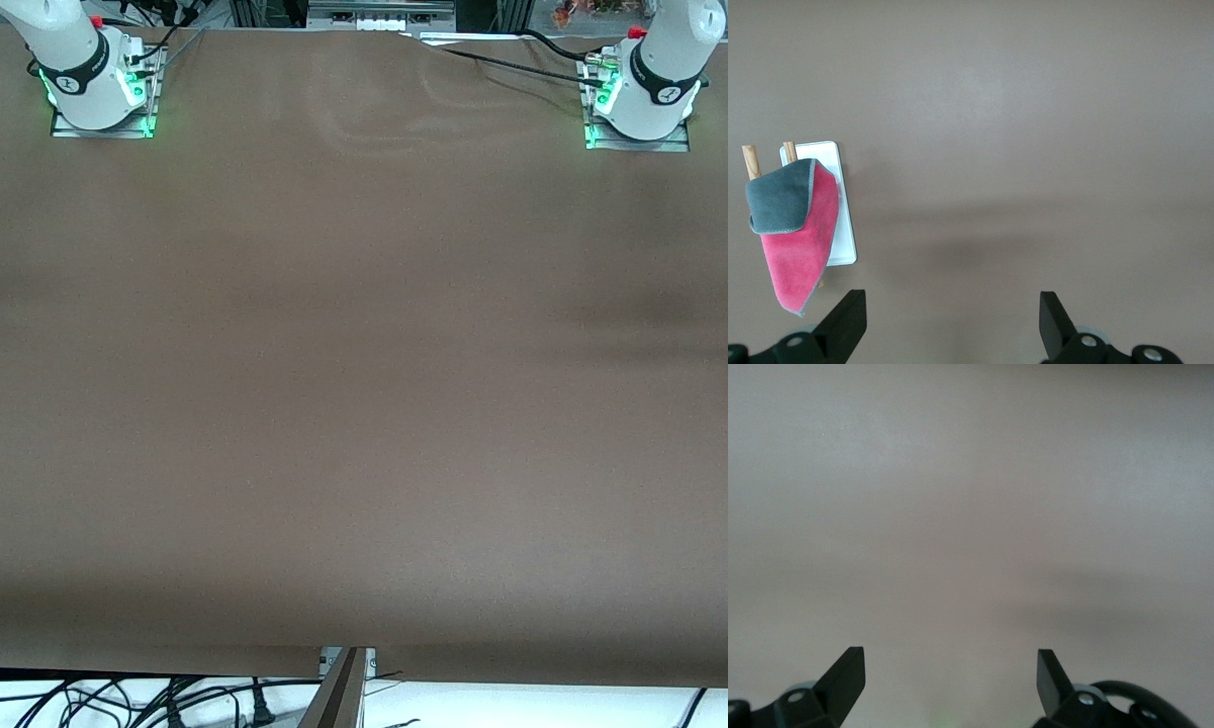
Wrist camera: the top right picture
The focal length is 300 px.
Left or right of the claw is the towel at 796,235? Left
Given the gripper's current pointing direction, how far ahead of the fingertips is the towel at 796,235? ~11.1 inches
